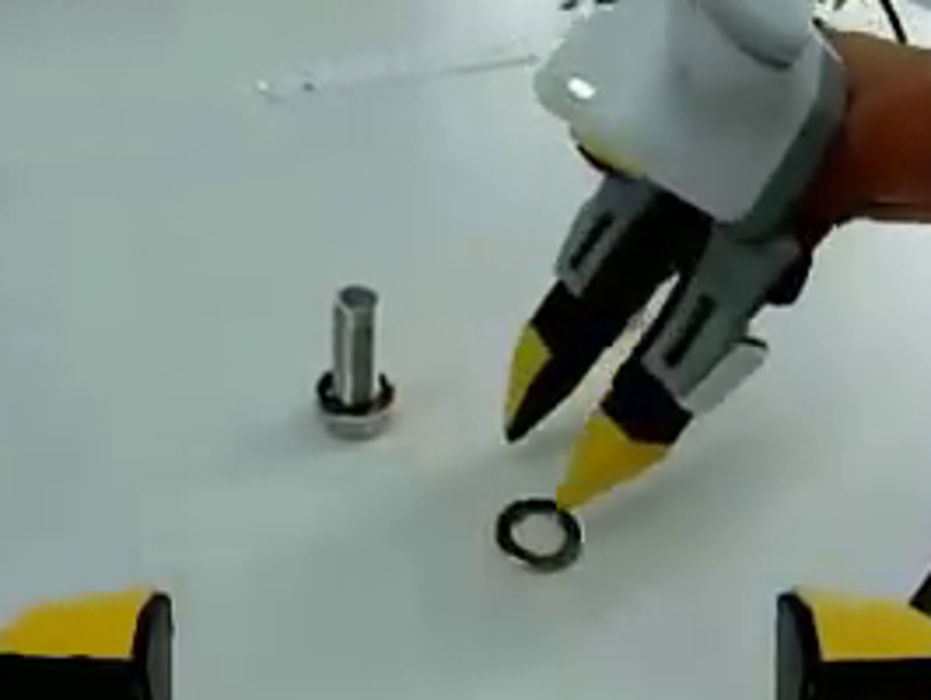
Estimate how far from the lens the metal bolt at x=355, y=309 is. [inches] ~11.5 inches
